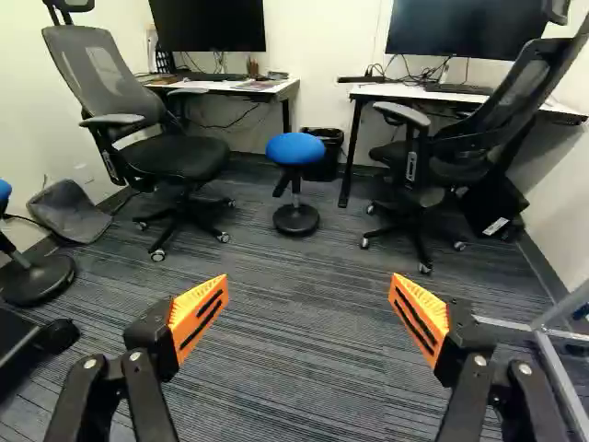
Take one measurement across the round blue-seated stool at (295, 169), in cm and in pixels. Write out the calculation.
Real span ≈ 59.1 cm
Edge pixels: (295, 133), (295, 234)
Span in pixels = 234 - 133 = 101 px
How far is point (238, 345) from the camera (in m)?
0.94
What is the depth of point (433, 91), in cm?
129.0
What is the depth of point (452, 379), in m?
0.11
